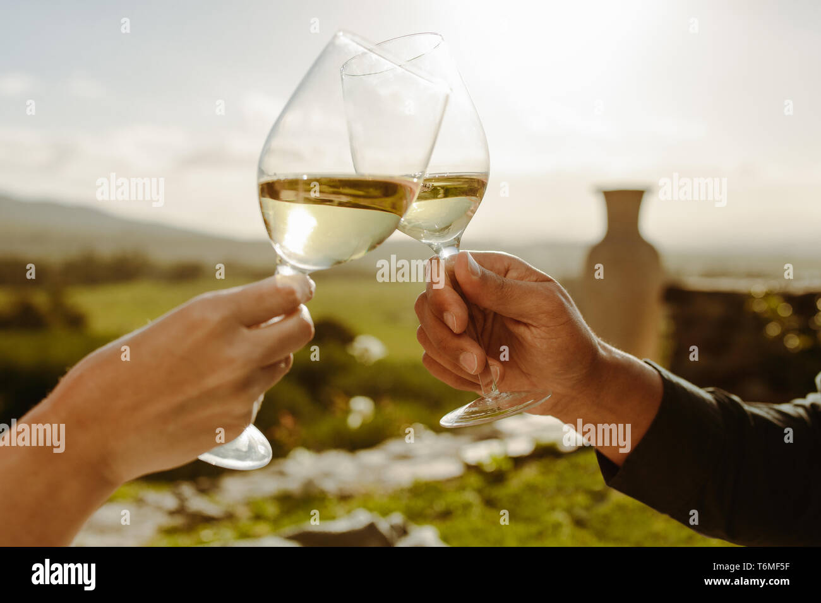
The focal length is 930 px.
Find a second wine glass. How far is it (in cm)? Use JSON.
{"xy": [341, 173], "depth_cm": 45.1}
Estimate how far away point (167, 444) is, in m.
0.458
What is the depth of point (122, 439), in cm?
44.8
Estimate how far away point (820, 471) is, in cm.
64.0
